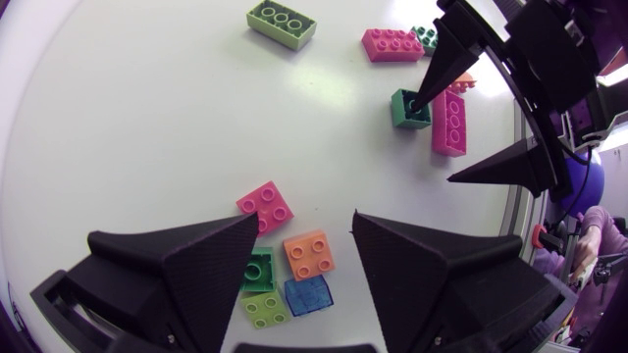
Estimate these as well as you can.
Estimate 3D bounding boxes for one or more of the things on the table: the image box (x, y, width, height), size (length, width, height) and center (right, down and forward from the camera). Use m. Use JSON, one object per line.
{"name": "blue translucent toy brick", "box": [285, 276, 49, 41], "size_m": [0.031, 0.025, 0.030], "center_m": [-0.005, 0.089, 0.158]}
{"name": "pink toy brick", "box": [362, 28, 63, 34], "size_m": [0.063, 0.032, 0.023], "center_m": [0.085, -0.135, 0.195]}

